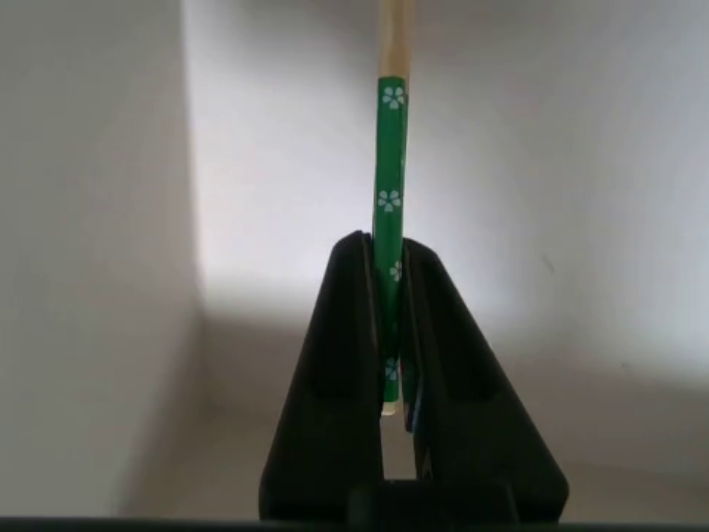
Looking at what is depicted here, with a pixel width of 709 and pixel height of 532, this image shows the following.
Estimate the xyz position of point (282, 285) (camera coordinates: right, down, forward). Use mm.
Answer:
(-35, 10, 238)

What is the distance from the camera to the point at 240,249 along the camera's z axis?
0.232 m

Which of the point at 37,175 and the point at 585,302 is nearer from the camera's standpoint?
the point at 37,175

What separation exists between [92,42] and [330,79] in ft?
0.292

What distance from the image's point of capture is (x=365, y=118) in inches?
8.04

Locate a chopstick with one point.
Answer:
[392,148]

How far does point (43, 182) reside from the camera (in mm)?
129

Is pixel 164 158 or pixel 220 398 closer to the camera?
pixel 164 158

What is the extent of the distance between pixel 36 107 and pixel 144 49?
0.054m

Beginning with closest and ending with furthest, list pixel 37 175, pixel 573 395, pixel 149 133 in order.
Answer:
pixel 37 175
pixel 149 133
pixel 573 395

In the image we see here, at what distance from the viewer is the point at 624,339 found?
0.237 metres

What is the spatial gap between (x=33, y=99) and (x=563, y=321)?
229mm

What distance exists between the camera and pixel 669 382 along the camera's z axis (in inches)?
9.45

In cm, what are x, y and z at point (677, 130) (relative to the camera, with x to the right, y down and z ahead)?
(13.4, -5.6, 20.1)

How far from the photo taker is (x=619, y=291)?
0.759 feet

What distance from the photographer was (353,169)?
21.5 centimetres

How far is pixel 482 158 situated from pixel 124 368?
0.168 m

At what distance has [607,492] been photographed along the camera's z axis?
0.784ft
